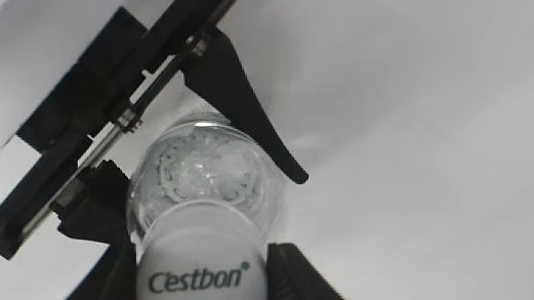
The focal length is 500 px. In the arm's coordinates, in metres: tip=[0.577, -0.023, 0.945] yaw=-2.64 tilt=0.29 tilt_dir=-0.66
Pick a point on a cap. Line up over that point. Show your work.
Cap: at (201, 290)
Going straight down, the gripper lands at: (203, 281)
Error right in the image ≈ 0.001 m
Error up in the image ≈ 0.002 m
Image right, in the arm's axes = (cos(yaw), sin(yaw)) = (cos(-2.64), sin(-2.64)) = (-0.877, -0.481)
Image up, in the arm's axes = (-sin(yaw), cos(yaw)) = (0.481, -0.877)
Move = error right × image right + error up × image up = 0.001 × (-0.877, -0.481) + 0.002 × (0.481, -0.877) = (0.000, -0.002) m
Target = tip + move = (0.577, -0.023) + (0.000, -0.002) = (0.577, -0.025) m
Length of the move = √(0.000² + (-0.002)²) = 0.002 m
Lined up already (within 0.02 m)? 0.002 < 0.02, so yes
